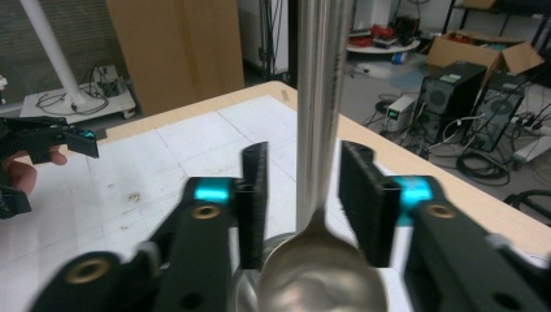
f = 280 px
hey which is further back, the surface at [502, 66] or the surface at [207, 159]
A: the surface at [207, 159]
B: the surface at [502, 66]
B
Give me the depth of the surface at [57, 91].
A: 2.24 m
B: 4.10 m
A
Depth reading at the surface at [177, 133]?
A: 0.29 m
B: 0.98 m
C: 1.79 m
D: 0.53 m
D
Depth estimate for the surface at [107, 94], please.
A: 3.92 m
B: 2.05 m
B
Tell me which of the surface at [226, 118] and the surface at [29, 91] is more distant from the lens.
A: the surface at [226, 118]
B: the surface at [29, 91]
B
Checking: how far is the surface at [57, 91] from the surface at [107, 94]?
A: 0.55 m
B: 0.32 m
A
